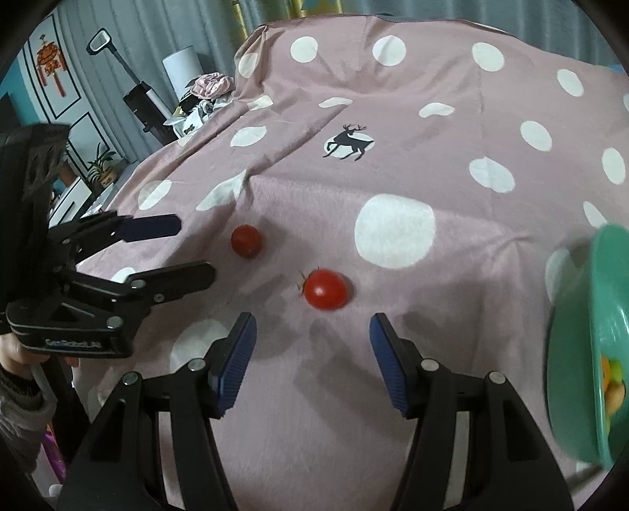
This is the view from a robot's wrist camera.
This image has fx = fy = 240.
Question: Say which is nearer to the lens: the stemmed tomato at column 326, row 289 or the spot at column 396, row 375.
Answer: The spot at column 396, row 375.

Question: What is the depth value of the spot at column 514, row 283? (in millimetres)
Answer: ~128 millimetres.

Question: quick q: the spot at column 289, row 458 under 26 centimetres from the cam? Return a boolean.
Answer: True

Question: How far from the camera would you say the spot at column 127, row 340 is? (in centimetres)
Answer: ~7.4 centimetres.

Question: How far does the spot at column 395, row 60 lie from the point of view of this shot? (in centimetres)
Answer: ~33.0 centimetres.

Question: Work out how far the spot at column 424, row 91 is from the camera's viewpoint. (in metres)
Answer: ~0.343 metres.

